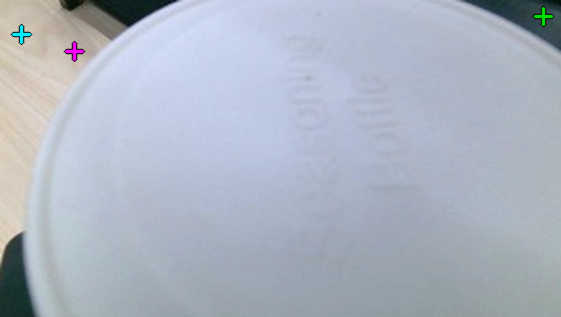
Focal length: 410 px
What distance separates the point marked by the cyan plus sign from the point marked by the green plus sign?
Approximately 32.3 cm
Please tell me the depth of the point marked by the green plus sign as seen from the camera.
Approximately 25.1 cm
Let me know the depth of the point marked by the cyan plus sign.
Approximately 24.8 cm
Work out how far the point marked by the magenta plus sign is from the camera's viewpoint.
Approximately 24.1 cm
